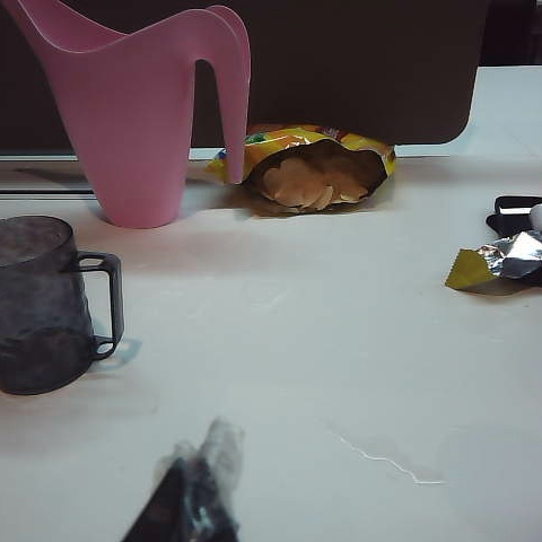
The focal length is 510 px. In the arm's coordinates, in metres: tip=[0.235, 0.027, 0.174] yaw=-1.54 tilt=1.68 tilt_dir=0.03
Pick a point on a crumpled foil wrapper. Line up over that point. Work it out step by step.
Crumpled foil wrapper: at (498, 265)
Going straight down, the gripper lands: below the picture
Error right in the picture ~ 0.208 m
Error up in the picture ~ 0.315 m
Picture right, in the arm's axes = (cos(yaw), sin(yaw)) = (cos(-1.54), sin(-1.54)) = (0.031, -1.000)
Picture up, in the arm's axes = (-sin(yaw), cos(yaw)) = (1.000, 0.031)
Move = error right * picture right + error up * picture up = 0.208 * (0.031, -1.000) + 0.315 * (1.000, 0.031) = (0.321, -0.198) m
Target = tip + move = (0.235, 0.027) + (0.321, -0.198) = (0.556, -0.171) m
Length of the move = sqrt(0.321**2 + (-0.198)**2) = 0.377 m
Already lined up (within 0.02 m)? 0.377 >= 0.02, so no
